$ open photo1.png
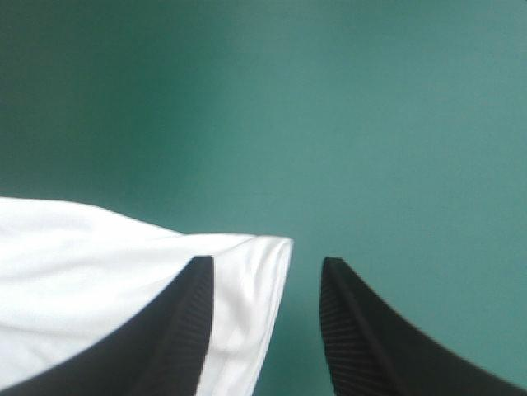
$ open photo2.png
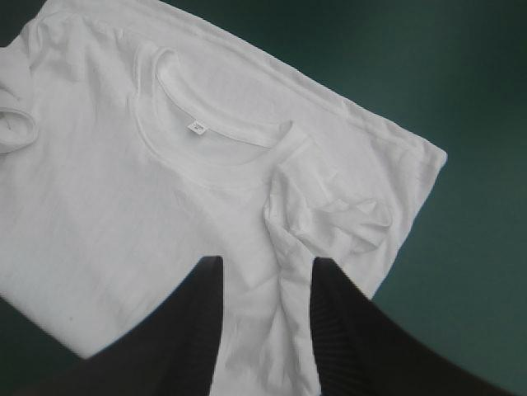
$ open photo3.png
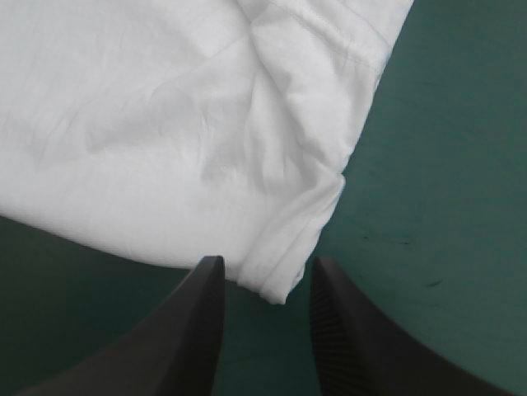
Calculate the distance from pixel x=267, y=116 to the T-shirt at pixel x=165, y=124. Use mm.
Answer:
57
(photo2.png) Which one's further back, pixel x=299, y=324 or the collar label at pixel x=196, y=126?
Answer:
collar label at pixel x=196, y=126
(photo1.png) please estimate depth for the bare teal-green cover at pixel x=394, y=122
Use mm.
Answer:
283
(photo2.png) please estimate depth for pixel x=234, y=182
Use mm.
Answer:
379
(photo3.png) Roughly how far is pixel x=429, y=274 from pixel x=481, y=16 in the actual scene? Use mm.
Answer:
142
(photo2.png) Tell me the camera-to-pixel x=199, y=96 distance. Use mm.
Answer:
409
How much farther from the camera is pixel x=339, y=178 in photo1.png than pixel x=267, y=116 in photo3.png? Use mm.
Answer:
54
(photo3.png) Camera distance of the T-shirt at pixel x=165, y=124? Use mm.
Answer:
226
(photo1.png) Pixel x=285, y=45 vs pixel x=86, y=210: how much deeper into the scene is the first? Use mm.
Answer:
48
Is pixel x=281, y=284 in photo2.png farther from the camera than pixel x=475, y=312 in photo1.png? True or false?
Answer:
True
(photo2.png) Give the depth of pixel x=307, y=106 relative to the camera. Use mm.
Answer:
404
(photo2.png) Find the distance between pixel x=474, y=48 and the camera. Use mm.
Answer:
425
